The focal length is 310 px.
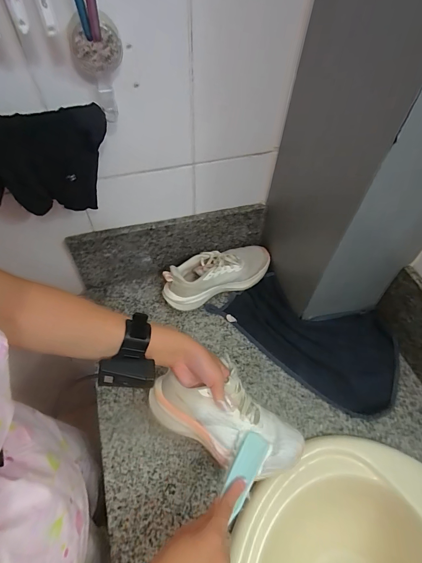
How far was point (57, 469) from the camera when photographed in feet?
1.181

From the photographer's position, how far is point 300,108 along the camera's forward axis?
1.589 feet

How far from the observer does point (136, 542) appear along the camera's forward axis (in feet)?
1.452

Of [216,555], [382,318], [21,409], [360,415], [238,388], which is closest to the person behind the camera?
[216,555]

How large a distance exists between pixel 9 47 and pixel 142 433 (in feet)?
1.830

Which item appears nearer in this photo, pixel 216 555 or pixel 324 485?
pixel 216 555

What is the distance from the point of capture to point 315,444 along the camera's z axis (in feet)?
1.697

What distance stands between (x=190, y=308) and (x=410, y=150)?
447mm

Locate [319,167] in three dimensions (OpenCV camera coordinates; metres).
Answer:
(0.204, -0.215, 0.574)

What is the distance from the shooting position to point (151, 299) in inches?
26.41

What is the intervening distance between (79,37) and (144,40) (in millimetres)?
165

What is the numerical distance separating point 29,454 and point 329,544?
531 mm

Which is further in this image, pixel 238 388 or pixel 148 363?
pixel 238 388

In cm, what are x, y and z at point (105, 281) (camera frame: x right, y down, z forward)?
(-22.9, 0.0, 67.4)

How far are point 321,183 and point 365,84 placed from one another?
0.199 m

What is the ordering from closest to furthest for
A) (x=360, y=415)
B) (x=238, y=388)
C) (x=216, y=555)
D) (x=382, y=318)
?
(x=216, y=555)
(x=238, y=388)
(x=360, y=415)
(x=382, y=318)

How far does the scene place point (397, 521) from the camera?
48.4 centimetres

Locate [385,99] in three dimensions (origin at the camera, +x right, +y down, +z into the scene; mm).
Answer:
(248, -259, 429)

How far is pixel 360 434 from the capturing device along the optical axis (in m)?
0.535

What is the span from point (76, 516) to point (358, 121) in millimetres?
665

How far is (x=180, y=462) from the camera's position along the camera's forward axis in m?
0.500

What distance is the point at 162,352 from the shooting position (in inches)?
17.19

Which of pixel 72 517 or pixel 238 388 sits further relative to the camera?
pixel 238 388
